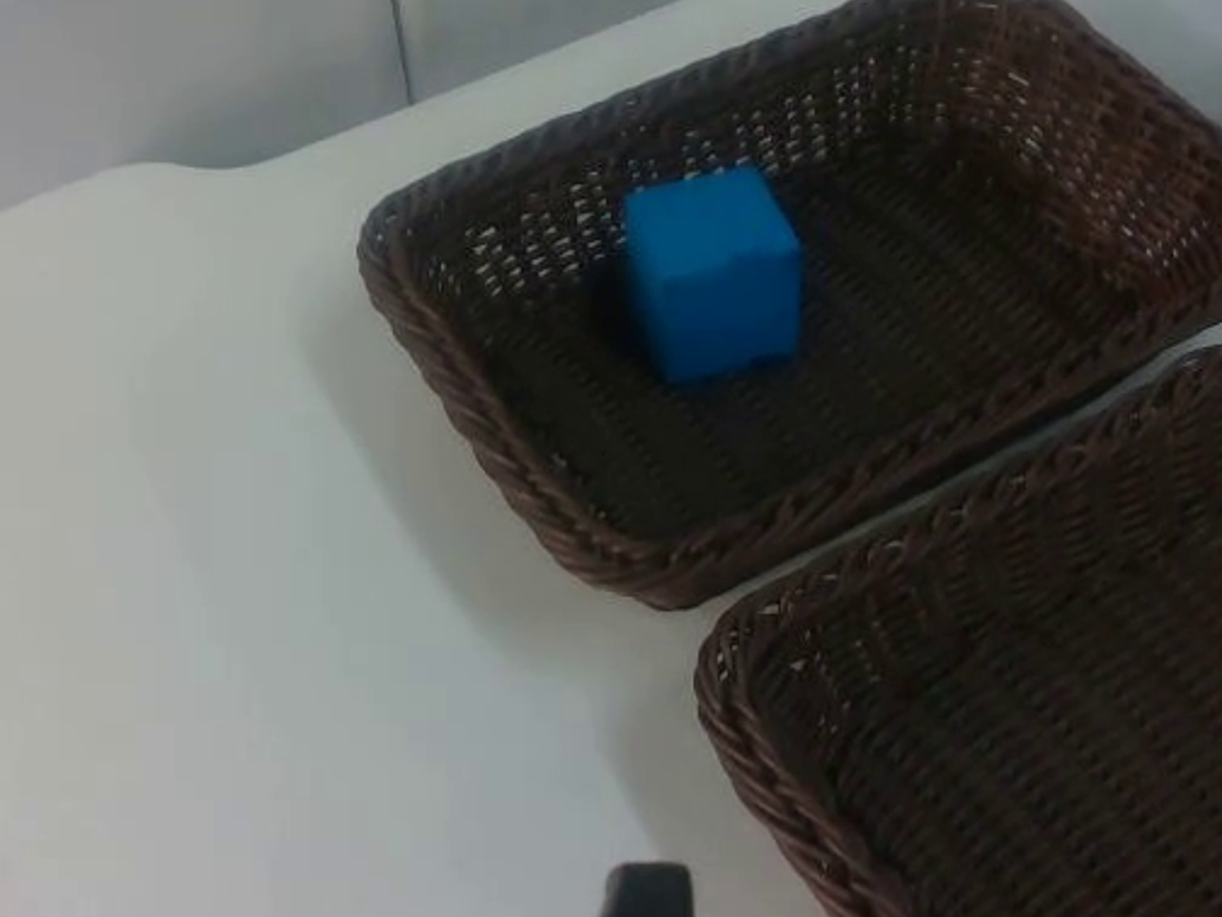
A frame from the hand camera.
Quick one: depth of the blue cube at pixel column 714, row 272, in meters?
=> around 0.503 meters
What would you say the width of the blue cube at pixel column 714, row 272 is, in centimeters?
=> around 6.1 centimeters
